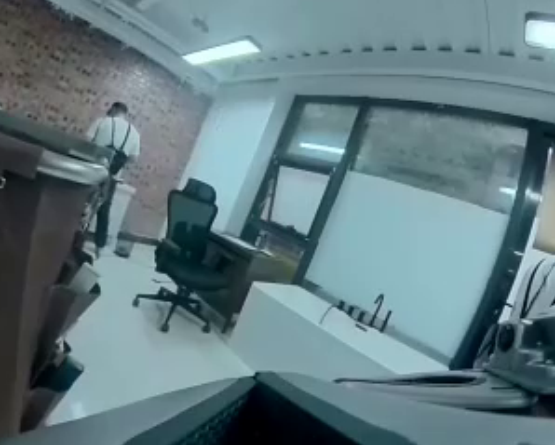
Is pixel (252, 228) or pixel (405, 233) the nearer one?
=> pixel (405, 233)
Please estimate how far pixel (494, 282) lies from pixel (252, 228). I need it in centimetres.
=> 246
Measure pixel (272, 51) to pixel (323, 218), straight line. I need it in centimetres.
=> 208
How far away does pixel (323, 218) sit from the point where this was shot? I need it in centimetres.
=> 286
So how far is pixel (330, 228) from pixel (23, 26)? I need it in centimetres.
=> 415
